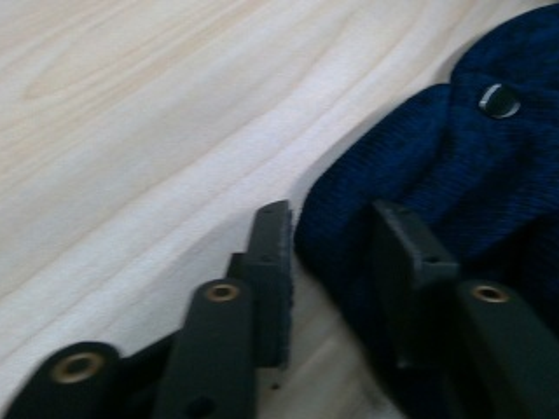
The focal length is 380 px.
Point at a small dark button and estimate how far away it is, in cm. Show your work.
Position in the image: (500, 100)
Edge pixels: (479, 101), (519, 101)
Size in pixels = 519 − 479 = 40 px
Physical size ≈ 1.1 cm
Depth = focal length × physical size / size in pixels = 380 × 1.1 / 40 = 10.5 cm
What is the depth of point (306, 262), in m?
0.097
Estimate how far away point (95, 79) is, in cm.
12.7
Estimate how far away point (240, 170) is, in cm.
12.2
